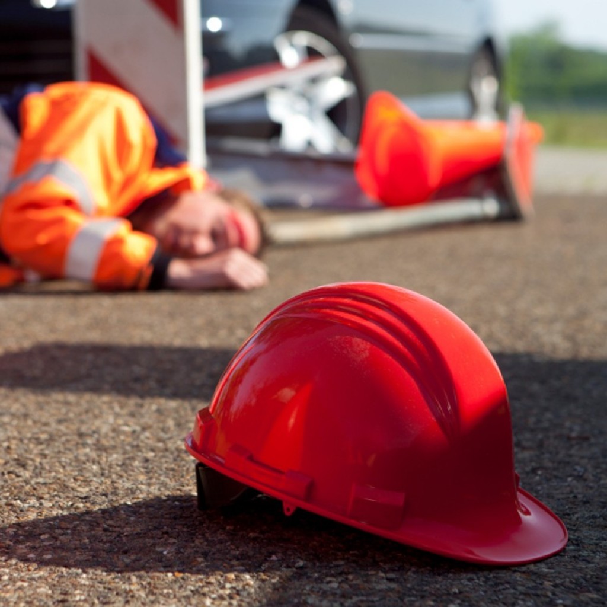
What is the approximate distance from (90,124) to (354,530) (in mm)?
2842

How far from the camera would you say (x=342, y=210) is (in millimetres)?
7312

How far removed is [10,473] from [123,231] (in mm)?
2115

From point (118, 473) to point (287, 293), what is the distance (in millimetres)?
2323

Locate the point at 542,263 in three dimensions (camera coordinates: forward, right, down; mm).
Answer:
(6027, 1332, -223)

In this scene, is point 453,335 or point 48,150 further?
point 48,150

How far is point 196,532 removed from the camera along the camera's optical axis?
87.1 inches

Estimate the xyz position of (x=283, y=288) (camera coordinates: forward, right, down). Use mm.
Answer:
(4934, -91, -66)

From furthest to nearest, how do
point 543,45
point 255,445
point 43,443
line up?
point 543,45 > point 43,443 > point 255,445

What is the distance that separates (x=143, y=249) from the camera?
15.1ft

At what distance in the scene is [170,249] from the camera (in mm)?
4859

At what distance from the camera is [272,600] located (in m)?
1.91

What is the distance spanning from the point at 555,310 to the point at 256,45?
10.9ft

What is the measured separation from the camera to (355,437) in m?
2.06

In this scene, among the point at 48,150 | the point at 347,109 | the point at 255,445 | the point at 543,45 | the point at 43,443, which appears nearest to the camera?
the point at 255,445

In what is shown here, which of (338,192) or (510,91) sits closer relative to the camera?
(338,192)

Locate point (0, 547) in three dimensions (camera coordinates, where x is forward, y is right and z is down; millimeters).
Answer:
(2115, -593, 478)

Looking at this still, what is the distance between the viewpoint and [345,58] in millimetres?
7895

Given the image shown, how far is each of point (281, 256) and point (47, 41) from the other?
2.03 meters

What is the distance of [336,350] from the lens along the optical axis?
2.10 m

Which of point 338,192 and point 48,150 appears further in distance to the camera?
point 338,192

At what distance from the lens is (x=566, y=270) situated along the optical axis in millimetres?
5828

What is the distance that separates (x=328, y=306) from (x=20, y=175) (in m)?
2.68
